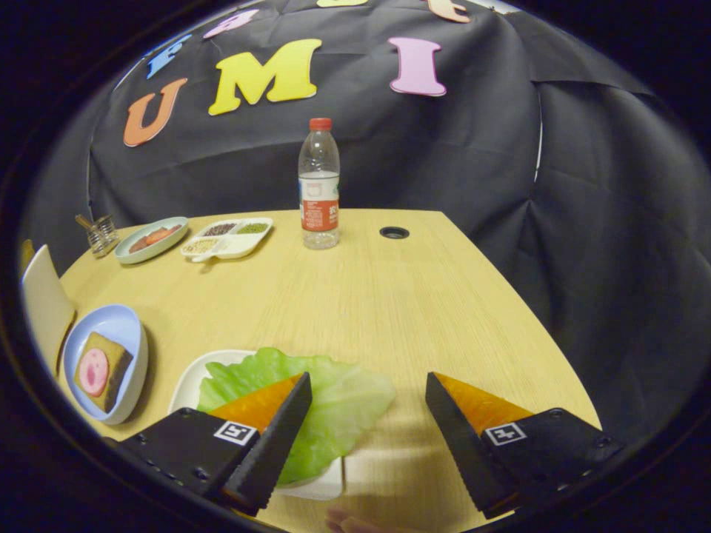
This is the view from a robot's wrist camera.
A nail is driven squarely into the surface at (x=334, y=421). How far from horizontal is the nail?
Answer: Approximately 80°
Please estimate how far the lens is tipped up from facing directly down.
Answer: Approximately 56°
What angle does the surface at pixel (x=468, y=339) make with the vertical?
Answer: Approximately 90°
